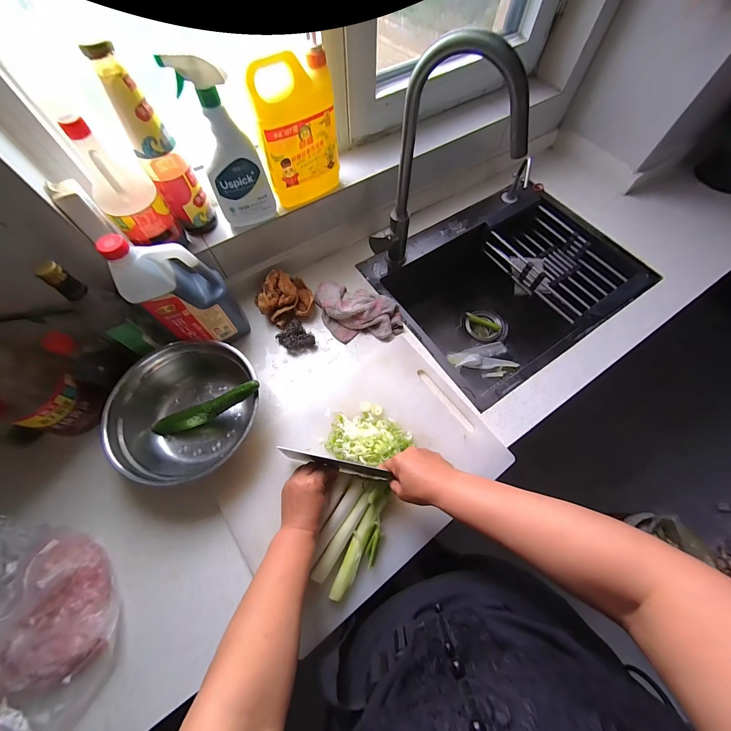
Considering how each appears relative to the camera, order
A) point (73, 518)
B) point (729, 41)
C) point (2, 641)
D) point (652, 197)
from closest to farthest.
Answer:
point (2, 641)
point (73, 518)
point (729, 41)
point (652, 197)

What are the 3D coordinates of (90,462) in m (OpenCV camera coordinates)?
(-0.512, 0.182, 0.574)

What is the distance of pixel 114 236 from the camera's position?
1.443ft

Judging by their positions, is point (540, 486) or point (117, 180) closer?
point (117, 180)

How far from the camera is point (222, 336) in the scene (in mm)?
642

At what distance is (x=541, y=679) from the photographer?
0.185 m

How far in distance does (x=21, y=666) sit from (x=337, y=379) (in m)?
0.625

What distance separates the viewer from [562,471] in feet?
4.877

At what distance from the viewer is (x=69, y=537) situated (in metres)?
0.510

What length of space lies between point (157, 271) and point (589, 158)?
3.899ft

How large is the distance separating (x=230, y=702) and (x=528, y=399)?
2.025ft

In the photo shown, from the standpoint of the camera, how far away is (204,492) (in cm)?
54.4

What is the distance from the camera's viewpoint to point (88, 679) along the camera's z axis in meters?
0.446

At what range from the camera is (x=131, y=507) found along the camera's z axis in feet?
1.797

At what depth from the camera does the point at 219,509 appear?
21.23 inches

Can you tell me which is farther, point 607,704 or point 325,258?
point 325,258

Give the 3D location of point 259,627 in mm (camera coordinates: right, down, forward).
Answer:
(-109, 271, 318)

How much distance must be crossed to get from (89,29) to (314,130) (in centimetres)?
36.1

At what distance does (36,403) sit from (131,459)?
0.181m

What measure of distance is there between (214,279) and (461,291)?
2.801 ft

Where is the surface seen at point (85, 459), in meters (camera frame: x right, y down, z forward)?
(-0.525, 0.175, 0.576)

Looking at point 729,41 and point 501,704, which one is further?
point 729,41

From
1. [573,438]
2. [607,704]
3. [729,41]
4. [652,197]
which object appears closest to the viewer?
[607,704]
